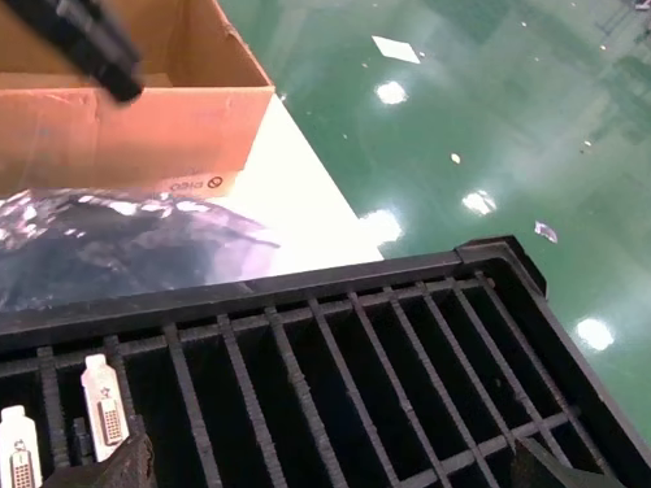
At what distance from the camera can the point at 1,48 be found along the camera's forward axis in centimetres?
55.7

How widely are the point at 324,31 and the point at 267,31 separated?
1.194 feet

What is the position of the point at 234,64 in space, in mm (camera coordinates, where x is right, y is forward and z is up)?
(-100, 550, 198)

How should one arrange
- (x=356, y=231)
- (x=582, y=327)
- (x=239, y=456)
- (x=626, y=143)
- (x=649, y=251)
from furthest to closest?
(x=626, y=143) → (x=649, y=251) → (x=582, y=327) → (x=356, y=231) → (x=239, y=456)

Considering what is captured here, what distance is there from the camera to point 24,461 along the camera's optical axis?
254 mm

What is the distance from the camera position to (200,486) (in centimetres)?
32.1

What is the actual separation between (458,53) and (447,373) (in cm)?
298.5

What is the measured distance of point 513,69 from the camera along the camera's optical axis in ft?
10.815

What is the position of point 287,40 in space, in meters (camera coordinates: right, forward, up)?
(-0.177, 2.344, 0.949)

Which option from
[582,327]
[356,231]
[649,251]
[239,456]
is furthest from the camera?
[649,251]

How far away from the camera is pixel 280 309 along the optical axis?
41.5 centimetres

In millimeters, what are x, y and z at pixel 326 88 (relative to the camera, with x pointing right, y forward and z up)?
(4, 2228, 683)

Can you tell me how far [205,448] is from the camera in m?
0.325

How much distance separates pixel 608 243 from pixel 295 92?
1.608 metres

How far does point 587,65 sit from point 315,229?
414.6 centimetres

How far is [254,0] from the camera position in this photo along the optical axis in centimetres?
245.2

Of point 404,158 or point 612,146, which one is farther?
point 612,146

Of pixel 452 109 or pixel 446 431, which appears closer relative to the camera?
pixel 446 431

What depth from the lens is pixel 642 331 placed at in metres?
2.115

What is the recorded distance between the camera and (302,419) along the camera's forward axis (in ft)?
1.211

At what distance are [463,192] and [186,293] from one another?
1.945 meters

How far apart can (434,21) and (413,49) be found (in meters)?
0.574
